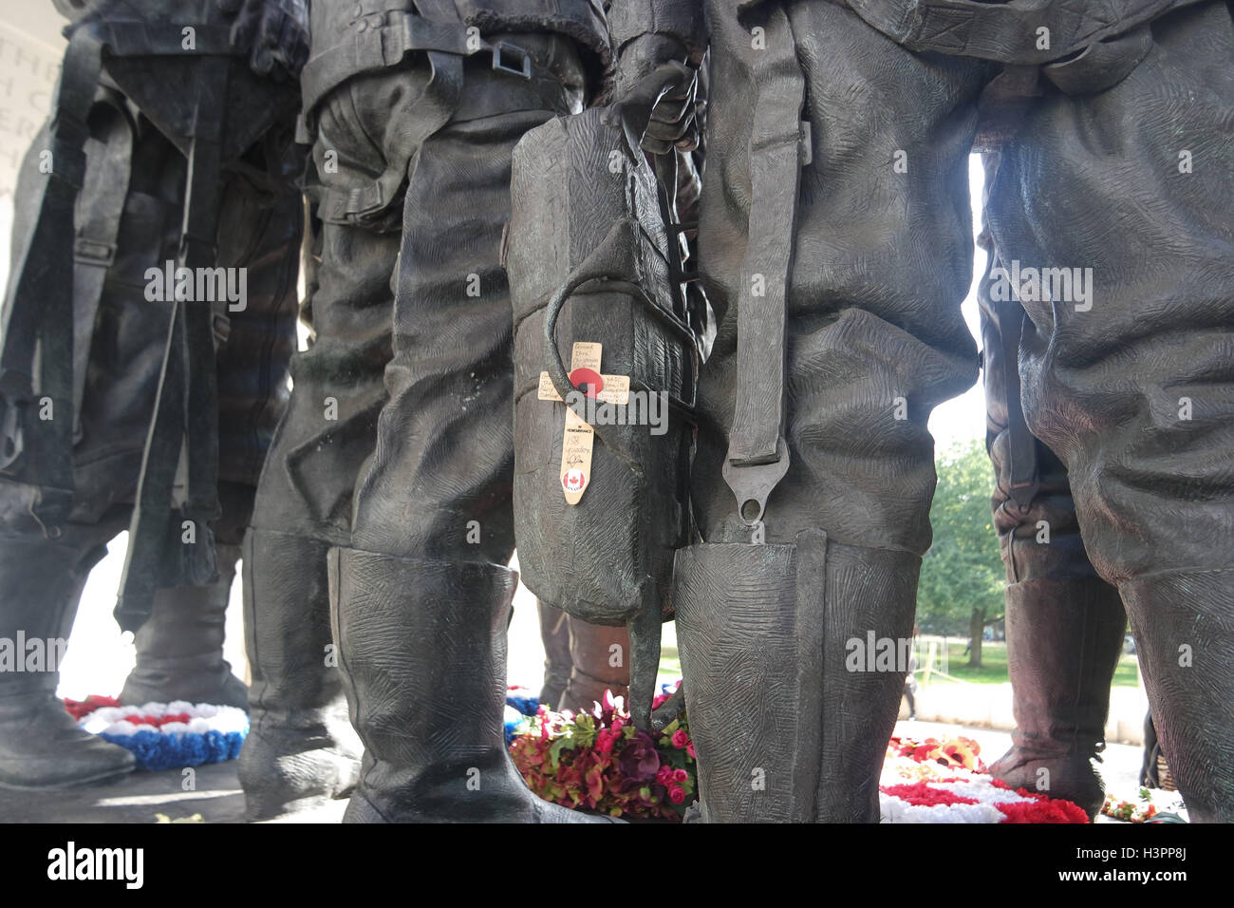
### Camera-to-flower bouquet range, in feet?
8.6

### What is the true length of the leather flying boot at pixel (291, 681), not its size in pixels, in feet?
1.4

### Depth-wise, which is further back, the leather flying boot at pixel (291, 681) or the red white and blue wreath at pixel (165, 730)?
red white and blue wreath

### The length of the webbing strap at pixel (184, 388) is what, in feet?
3.2

